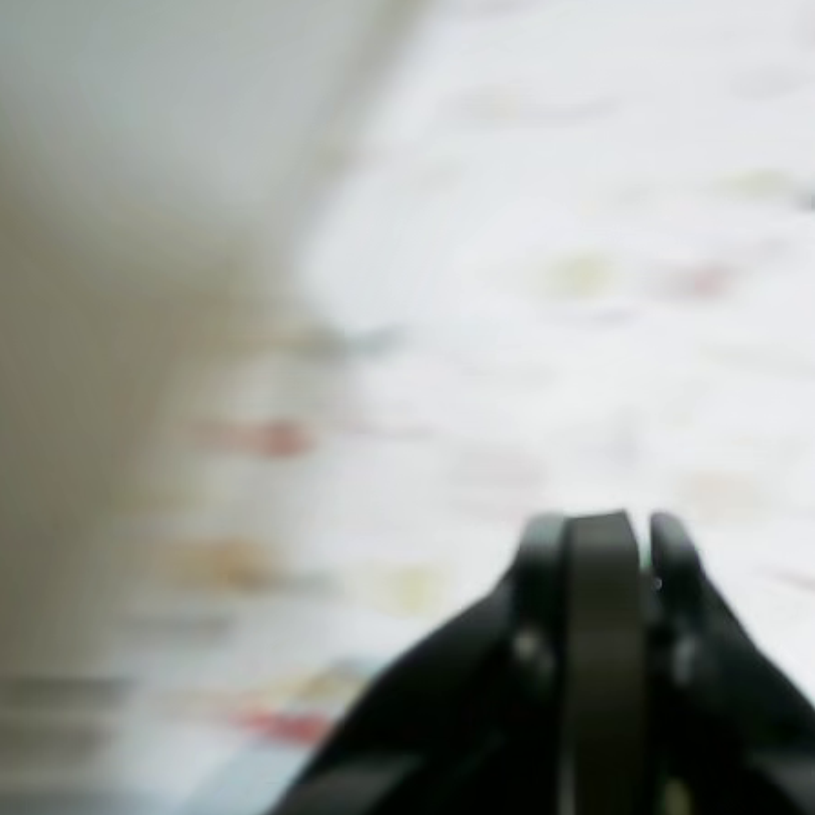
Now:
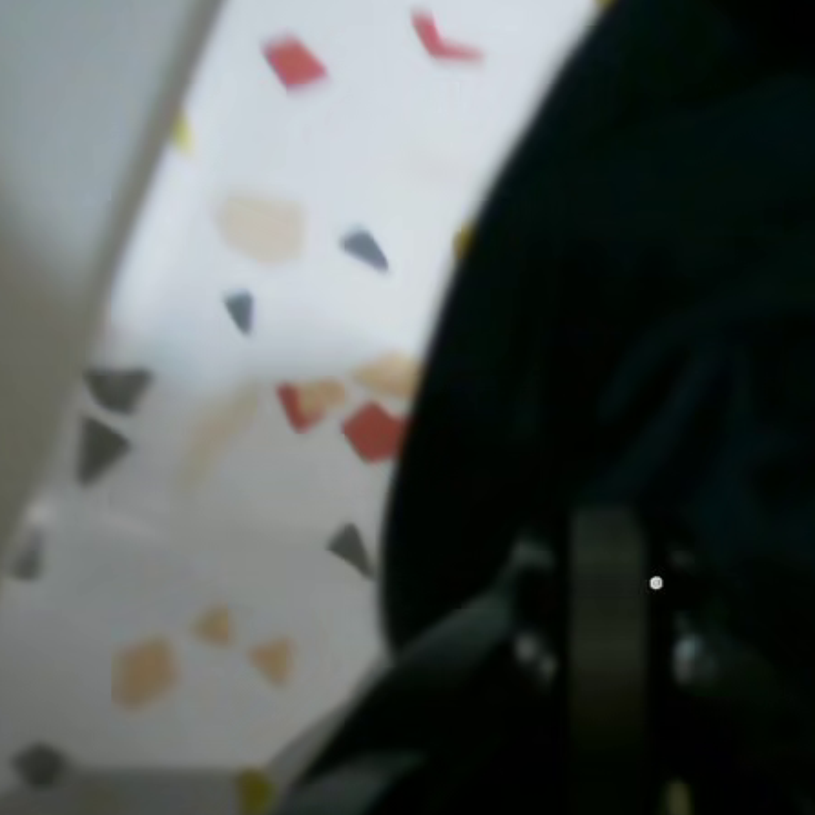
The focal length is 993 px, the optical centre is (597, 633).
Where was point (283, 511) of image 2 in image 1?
[119, 788]
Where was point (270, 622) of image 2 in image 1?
out of view
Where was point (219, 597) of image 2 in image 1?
out of view
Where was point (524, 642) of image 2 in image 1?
on the gripper
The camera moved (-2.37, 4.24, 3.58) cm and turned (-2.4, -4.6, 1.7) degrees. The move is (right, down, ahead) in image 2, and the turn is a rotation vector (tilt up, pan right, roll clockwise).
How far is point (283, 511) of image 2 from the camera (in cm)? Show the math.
In image 1: (119, 788)
Lens distortion: small
Without the rotation = (119, 788) rotated by (2.4, 4.6, -1.7) degrees = (220, 753)
Disparity in y = 753 − 511 = 242 px
Pixels from centre = 753 − 633 = 120 px
Depth = (focal length × move down − pixels from centre × move ahead) / disparity = (993 × 4.24 − 120 × 3.58) / 242 = (4210.32 − 429.6) / 242 = 3780.72 / 242 = 15.6 cm
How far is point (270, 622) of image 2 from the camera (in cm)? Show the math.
In image 1: out of view, so can't triangulate
Estimated depth ≈ 15.4 cm
